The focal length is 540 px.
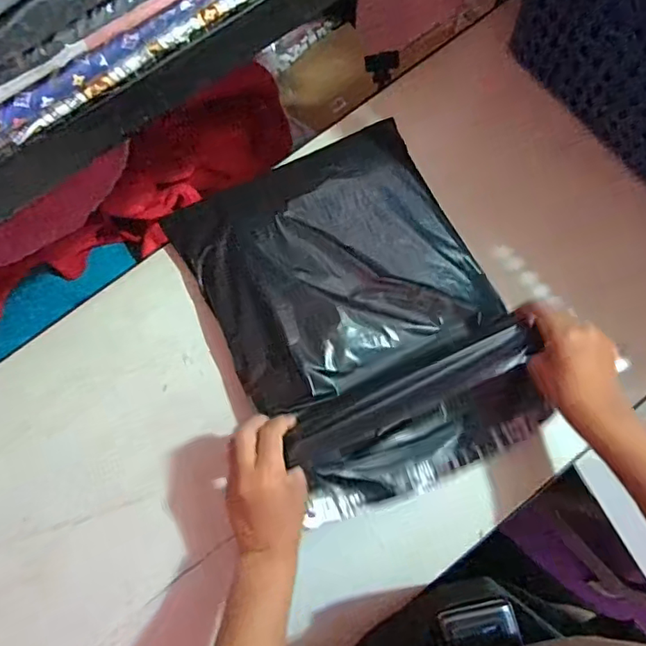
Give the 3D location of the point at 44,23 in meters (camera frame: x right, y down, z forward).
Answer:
(-0.172, -0.185, 0.333)

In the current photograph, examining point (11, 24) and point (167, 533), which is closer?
point (11, 24)

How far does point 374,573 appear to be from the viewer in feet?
1.804

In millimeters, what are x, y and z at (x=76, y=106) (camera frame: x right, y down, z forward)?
(-183, -161, 400)

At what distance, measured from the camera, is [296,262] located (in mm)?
541

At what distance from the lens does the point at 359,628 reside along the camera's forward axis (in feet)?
1.610

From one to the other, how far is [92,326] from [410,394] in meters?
0.344

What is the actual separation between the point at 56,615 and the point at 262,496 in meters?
0.280

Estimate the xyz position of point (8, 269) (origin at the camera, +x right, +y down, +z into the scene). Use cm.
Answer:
(-47.9, -8.1, 82.2)

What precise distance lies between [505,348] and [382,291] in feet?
0.428

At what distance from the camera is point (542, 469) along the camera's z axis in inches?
21.14

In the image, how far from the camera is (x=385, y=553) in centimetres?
55.2

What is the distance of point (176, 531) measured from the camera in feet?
1.764

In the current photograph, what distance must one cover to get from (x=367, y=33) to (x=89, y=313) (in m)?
0.886

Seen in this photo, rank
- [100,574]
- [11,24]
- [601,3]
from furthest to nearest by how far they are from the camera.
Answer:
[100,574] → [601,3] → [11,24]

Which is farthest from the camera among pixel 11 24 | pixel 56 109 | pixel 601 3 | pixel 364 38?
pixel 364 38

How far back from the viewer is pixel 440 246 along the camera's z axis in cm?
56.6

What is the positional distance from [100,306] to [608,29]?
0.561 metres

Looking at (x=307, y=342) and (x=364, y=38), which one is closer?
(x=307, y=342)

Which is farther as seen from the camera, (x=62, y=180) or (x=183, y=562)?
(x=62, y=180)

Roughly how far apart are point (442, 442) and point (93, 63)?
1.430 feet

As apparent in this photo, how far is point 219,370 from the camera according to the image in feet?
1.879

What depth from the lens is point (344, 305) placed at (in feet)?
1.741
